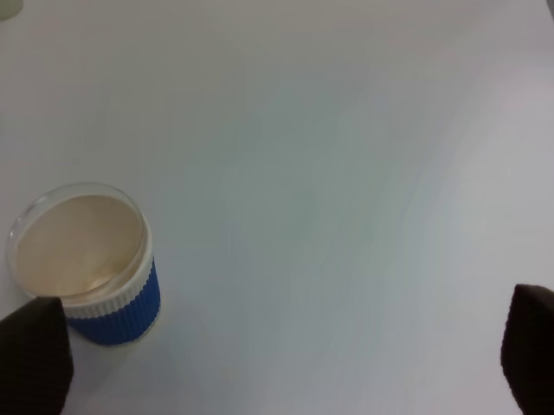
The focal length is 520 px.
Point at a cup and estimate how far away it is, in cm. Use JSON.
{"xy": [80, 245], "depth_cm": 30.0}
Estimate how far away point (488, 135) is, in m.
0.477
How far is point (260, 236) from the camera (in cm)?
40.2
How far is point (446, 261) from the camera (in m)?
0.394
